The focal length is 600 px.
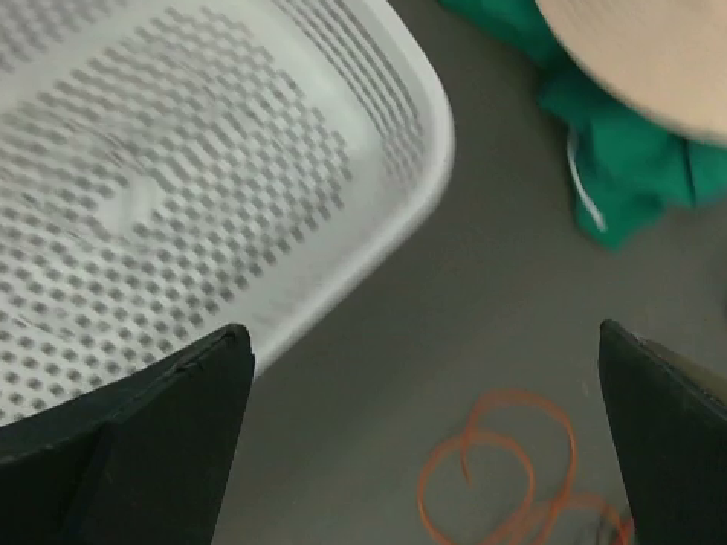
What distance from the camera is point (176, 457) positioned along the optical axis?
0.356 feet

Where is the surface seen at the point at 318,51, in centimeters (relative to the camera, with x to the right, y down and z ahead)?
(-3.0, -14.7, 39.7)

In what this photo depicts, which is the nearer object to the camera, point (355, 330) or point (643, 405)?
point (643, 405)

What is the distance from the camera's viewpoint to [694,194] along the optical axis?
387 millimetres

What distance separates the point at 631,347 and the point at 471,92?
35.7 cm

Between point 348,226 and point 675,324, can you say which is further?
point 675,324

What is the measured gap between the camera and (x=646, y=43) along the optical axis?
12.86 inches

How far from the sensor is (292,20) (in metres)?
0.39

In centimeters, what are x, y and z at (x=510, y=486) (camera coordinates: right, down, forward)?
(10.5, 15.3, 42.0)

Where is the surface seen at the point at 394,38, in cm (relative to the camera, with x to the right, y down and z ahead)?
(1.8, -13.5, 34.1)

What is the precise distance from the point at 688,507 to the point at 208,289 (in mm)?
329

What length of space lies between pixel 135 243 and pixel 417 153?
182 mm

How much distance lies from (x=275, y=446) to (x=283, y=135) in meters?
0.20

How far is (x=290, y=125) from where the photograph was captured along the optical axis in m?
0.41

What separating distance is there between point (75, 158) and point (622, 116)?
0.35m

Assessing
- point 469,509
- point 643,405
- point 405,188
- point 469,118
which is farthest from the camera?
point 469,118

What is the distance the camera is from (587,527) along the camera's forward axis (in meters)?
0.43

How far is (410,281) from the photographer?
0.42 meters

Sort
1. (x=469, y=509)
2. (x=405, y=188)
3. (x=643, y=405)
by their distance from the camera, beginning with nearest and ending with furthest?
(x=643, y=405)
(x=405, y=188)
(x=469, y=509)

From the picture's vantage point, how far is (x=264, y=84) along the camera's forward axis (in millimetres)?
406

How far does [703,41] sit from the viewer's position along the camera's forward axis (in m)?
0.32

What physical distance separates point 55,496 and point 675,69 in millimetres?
361

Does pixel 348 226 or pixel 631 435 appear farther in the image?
pixel 348 226
